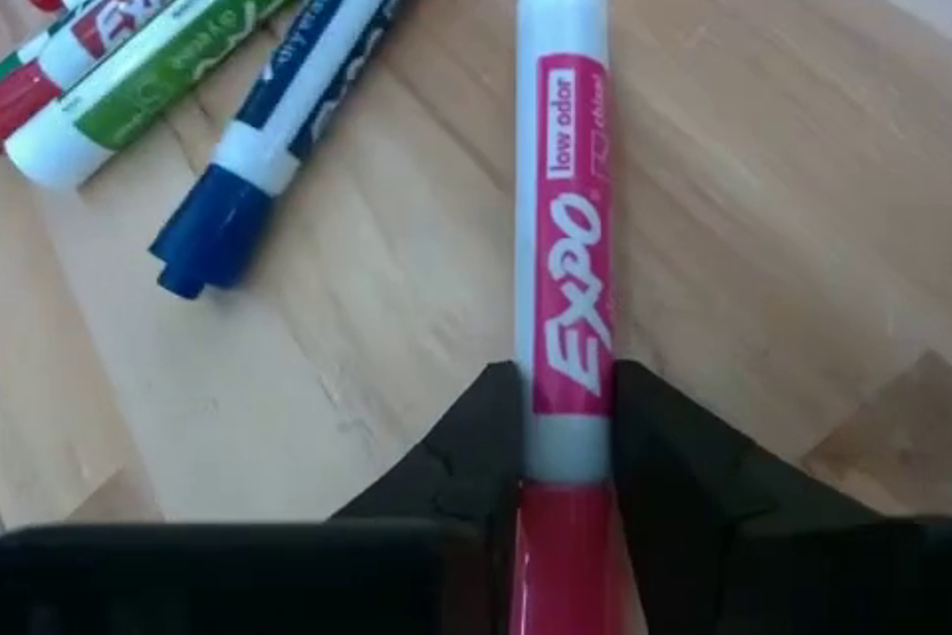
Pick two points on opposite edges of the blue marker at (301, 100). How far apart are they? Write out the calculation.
Real size ≈ 1.6 cm
Endpoints: (260, 76), (328, 117)
Size in the image = √((328 - 260)² + (117 - 76)²) = 79 px
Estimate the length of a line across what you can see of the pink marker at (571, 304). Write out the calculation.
Real size ≈ 1.5 cm
Endpoints: (516, 304), (611, 304)
Size in the image = 611 - 516 = 95 px
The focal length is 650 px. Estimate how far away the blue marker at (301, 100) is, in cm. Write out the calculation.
Distance from the camera = focal length × real size / size in the image = 650 × 1.6 / 79 = 13.2 cm
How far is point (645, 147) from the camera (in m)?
0.12
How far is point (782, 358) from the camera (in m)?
0.10
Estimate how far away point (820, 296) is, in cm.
10.2
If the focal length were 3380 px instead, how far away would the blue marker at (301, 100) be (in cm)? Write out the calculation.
Distance from the camera = focal length × real size / size in the image = 3380 × 1.6 / 79 = 68.5 cm
